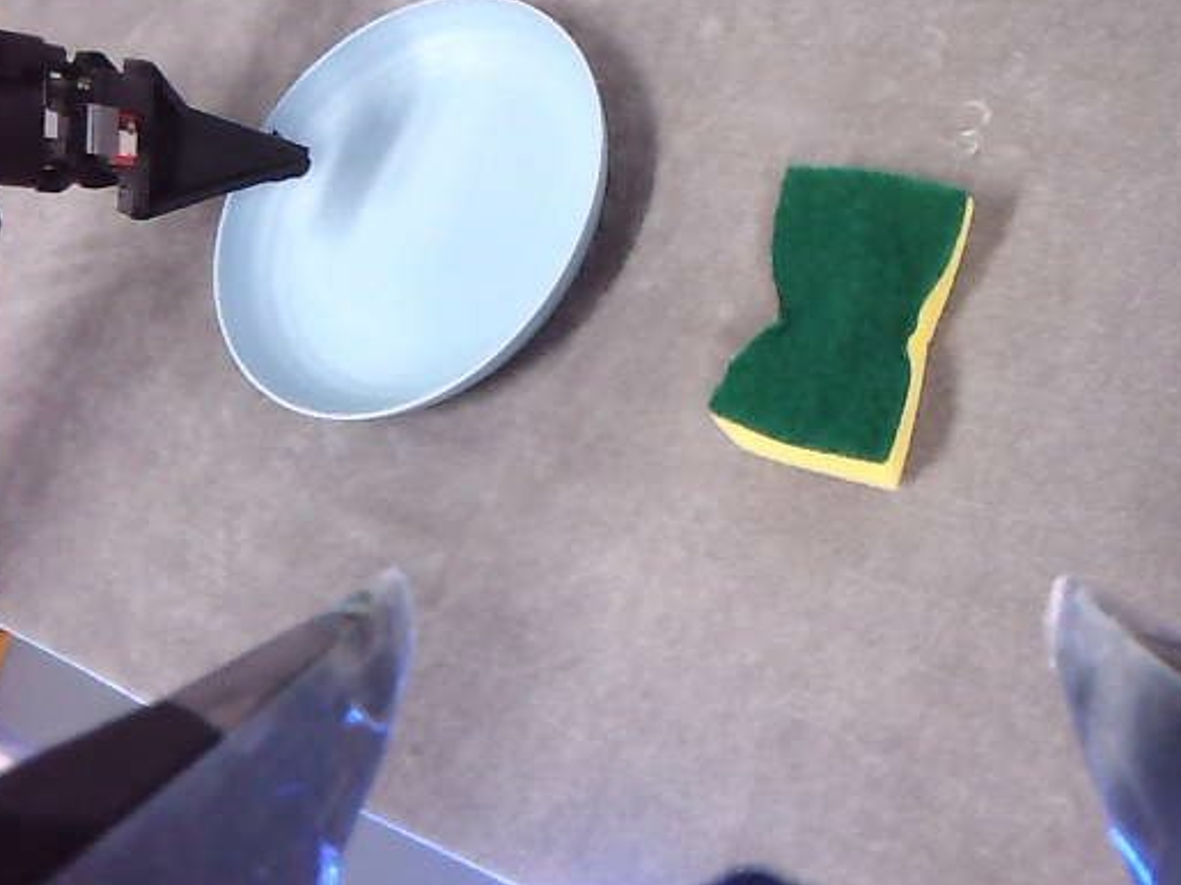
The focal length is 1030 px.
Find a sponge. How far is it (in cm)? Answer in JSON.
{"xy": [822, 393], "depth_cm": 33.6}
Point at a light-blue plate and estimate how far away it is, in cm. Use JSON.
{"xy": [379, 278], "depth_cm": 46.1}
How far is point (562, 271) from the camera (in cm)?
39.8
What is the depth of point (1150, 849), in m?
0.09
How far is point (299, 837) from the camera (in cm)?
8.1
